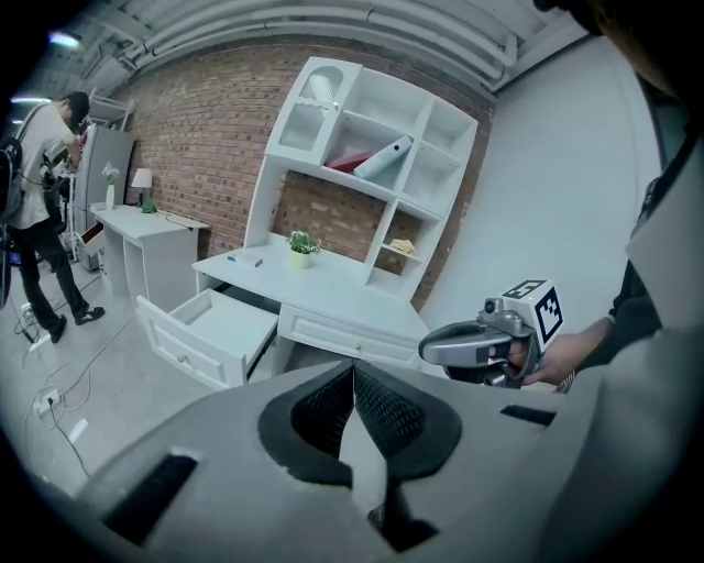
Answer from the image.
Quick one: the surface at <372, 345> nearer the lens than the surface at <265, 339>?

no

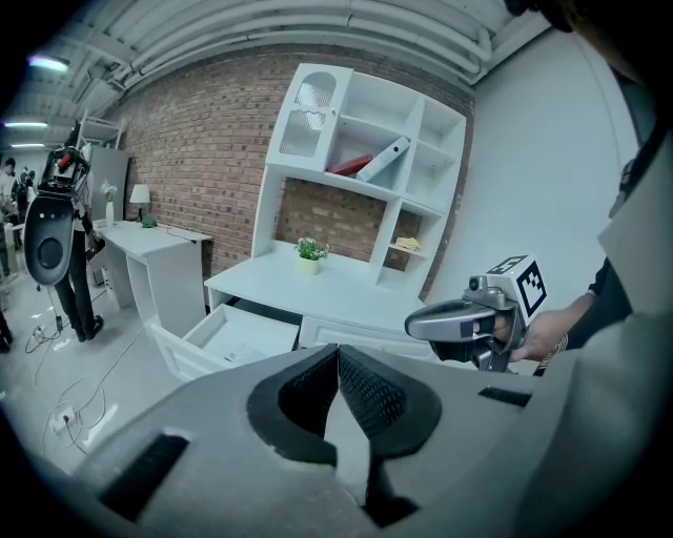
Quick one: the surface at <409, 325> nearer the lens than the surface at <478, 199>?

yes

